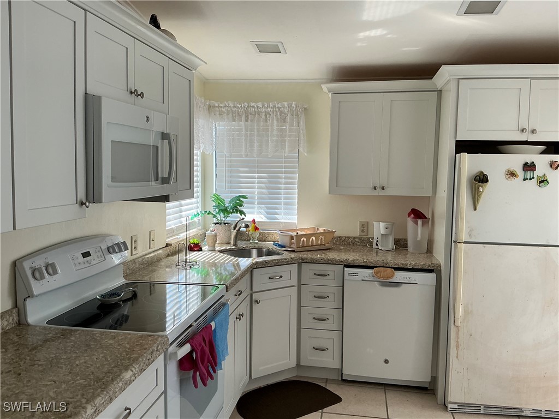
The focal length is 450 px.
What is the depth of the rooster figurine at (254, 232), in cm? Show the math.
Opposite edges: (253, 218), (254, 242)
True span ≈ 20.3 cm
Apparent span = sqrt((254 - 253)^2 + (242 - 218)^2) = 24 px
Distance = focal length * true span / apparent span = 450 * 20.3 / 24 = 380.6 cm
